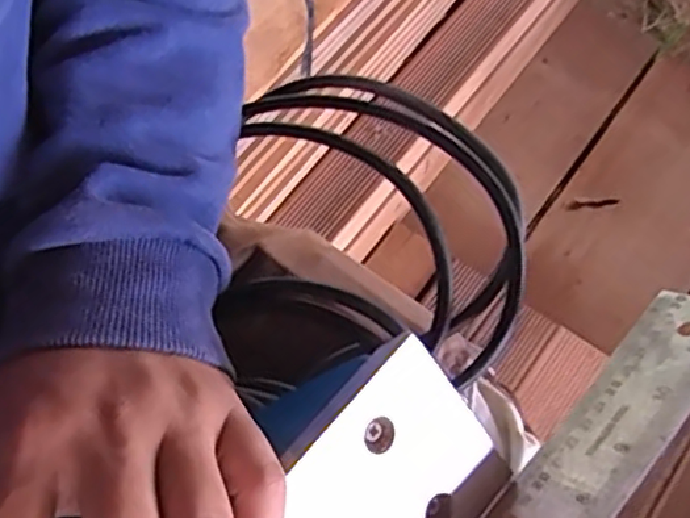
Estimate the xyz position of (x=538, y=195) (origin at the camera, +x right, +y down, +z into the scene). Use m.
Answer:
(0.246, -0.082, 1.032)

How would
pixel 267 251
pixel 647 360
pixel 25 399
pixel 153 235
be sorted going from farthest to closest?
1. pixel 267 251
2. pixel 647 360
3. pixel 153 235
4. pixel 25 399

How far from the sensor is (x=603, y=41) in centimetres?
115.2

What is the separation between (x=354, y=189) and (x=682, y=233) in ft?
1.414

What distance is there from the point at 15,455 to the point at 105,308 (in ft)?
0.203

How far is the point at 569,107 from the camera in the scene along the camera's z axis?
108.5 cm

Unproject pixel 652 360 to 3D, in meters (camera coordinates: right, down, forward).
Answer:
(0.118, 0.040, 0.313)

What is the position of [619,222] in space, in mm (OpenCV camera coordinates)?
(339, -44, 1011)

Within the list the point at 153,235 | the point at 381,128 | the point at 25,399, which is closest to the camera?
the point at 25,399

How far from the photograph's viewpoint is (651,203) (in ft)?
3.344

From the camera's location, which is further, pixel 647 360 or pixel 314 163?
pixel 314 163

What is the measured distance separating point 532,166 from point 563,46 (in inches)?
8.03

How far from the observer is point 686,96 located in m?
1.109

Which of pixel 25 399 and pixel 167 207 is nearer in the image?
pixel 25 399

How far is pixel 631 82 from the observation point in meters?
1.105

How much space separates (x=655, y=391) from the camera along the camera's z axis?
0.993 feet

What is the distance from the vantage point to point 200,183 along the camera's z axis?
0.293 metres

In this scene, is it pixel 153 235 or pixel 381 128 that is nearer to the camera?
pixel 153 235

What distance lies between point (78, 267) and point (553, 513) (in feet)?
0.617

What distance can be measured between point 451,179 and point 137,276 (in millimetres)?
725

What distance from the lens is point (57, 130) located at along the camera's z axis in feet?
0.894

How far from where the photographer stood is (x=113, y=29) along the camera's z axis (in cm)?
29.7

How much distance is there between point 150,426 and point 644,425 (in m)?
0.183
